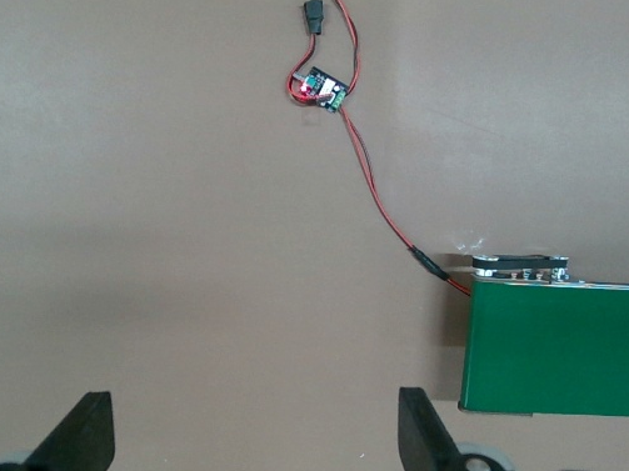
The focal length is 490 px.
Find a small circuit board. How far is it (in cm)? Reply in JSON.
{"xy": [319, 86], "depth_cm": 55.9}
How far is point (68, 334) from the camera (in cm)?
59.6
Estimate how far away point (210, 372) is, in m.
0.61
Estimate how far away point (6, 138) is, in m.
0.57
